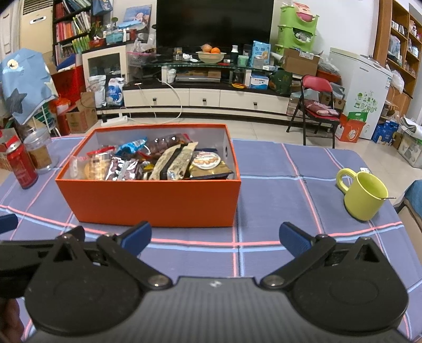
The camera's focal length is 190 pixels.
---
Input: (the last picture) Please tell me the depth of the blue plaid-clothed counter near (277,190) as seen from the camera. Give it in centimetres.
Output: I'd estimate 40cm.
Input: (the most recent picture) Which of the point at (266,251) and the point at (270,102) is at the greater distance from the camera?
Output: My answer is the point at (270,102).
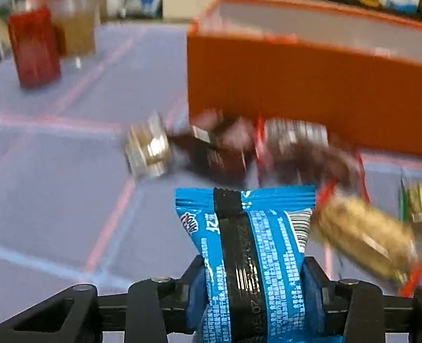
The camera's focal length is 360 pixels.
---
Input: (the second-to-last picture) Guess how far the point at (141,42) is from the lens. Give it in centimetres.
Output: About 146cm.
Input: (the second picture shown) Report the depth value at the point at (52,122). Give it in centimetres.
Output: 39cm, roughly.
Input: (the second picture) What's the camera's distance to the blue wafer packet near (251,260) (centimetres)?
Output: It's roughly 14cm from the lens.
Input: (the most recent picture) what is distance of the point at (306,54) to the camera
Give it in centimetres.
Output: Depth: 29cm.
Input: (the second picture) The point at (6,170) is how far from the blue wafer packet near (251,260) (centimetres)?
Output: That's roughly 29cm.
